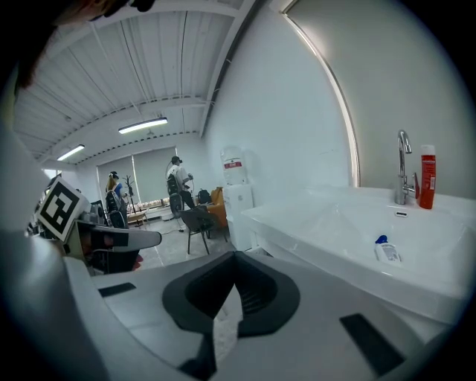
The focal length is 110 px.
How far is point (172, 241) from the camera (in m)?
1.830
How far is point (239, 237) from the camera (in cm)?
131.8
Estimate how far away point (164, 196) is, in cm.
346.6
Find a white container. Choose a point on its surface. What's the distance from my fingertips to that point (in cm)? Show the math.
Where the fingertips would meet: pixel (229, 247), depth ~ 10.7 cm
White container: pixel (233, 170), depth ~ 128.5 cm
Ahead = object depth - fingertip depth = 128.5 - 10.7 = 117.8 cm
Right of the fingertips ~ -2.5 cm
Down from the fingertips ~ -33.0 cm
Straight-line distance = sqrt(ahead**2 + right**2 + down**2) = sqrt(117.8**2 + (-2.5)**2 + (-33.0)**2) = 122.4 cm
